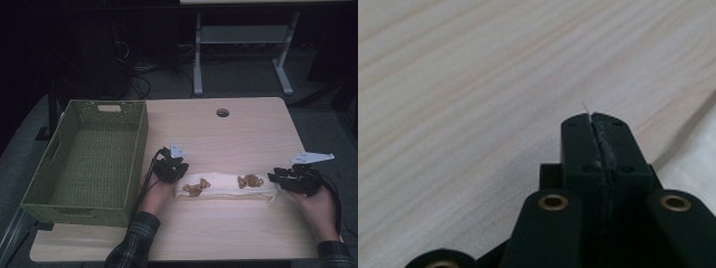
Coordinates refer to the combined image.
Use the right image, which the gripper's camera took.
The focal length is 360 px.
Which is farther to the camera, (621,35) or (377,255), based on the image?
(621,35)

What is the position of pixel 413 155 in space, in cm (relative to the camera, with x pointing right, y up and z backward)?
(-4.5, -0.8, -13.7)

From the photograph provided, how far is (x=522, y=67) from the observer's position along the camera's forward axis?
152mm

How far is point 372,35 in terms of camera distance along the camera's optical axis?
0.543ft

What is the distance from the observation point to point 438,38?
162 millimetres

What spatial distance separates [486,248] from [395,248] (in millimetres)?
30

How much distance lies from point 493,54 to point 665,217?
0.366 feet

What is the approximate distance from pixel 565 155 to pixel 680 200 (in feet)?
0.089

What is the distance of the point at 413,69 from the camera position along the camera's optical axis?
0.510 feet

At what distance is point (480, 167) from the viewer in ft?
0.437

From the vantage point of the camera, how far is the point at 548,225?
0.066 m

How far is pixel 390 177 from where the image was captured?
134 mm

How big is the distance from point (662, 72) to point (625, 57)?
0.054 ft

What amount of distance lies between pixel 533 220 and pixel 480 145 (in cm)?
7.4

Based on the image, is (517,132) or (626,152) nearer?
(626,152)

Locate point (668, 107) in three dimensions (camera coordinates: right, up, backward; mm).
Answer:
(52, 11, -139)

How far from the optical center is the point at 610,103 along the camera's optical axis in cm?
14.2

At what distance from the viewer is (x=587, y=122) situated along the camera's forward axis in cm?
9.9

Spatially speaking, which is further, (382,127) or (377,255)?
(382,127)

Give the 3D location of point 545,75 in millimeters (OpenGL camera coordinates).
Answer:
(4, 24, -150)

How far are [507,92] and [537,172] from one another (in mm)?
37

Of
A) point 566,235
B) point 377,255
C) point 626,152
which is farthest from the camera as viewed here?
point 377,255

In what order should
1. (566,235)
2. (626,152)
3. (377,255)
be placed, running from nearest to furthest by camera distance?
(566,235) < (626,152) < (377,255)
